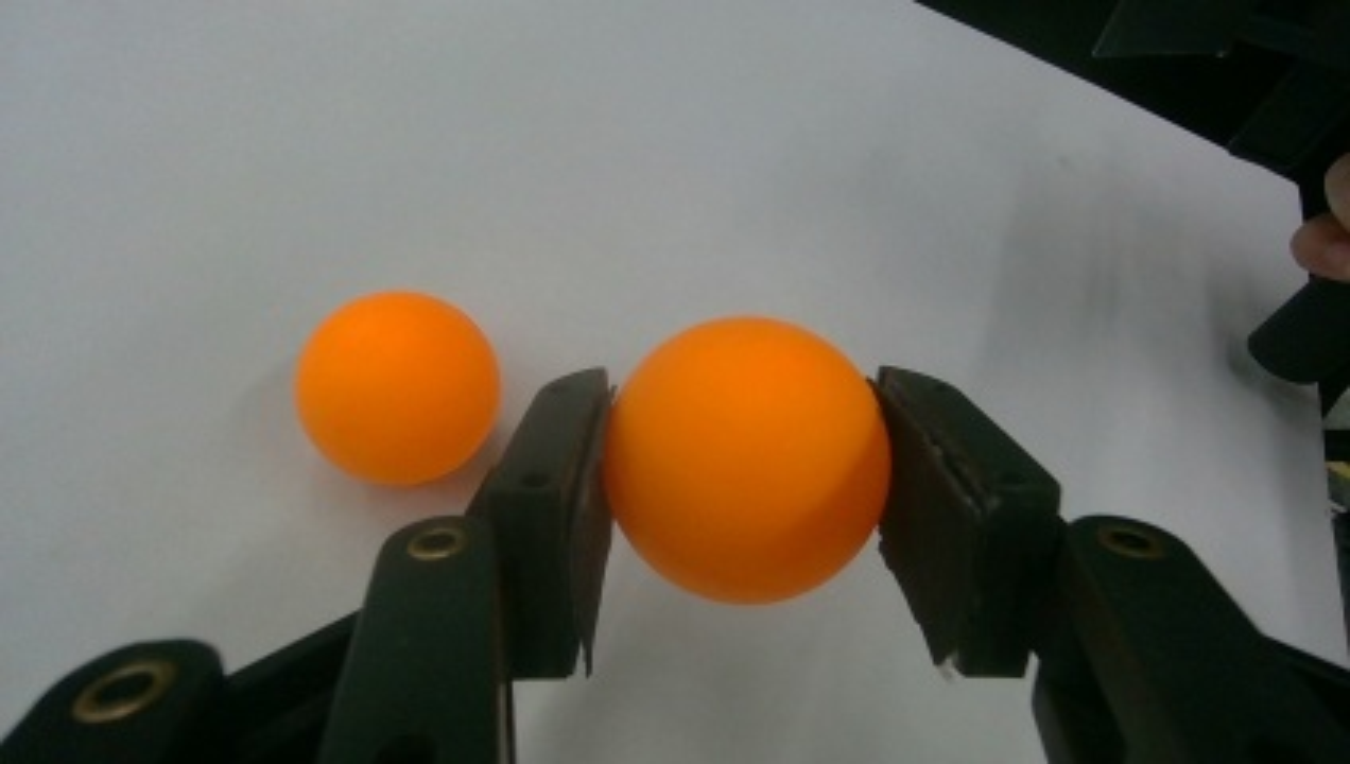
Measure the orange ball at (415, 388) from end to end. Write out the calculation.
Real span ≈ 3.8 cm
Edge pixels: (294, 388), (498, 388)
Apparent span = 498 - 294 = 204 px
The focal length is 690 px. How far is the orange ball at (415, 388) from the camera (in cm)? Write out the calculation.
Distance = focal length * real span / apparent span = 690 * 3.8 / 204 = 12.9 cm
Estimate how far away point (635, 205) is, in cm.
22.0
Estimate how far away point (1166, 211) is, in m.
0.296
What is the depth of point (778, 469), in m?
0.074
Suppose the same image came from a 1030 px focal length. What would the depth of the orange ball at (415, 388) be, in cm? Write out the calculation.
Distance = focal length * real span / apparent span = 1030 * 3.8 / 204 = 19.2 cm
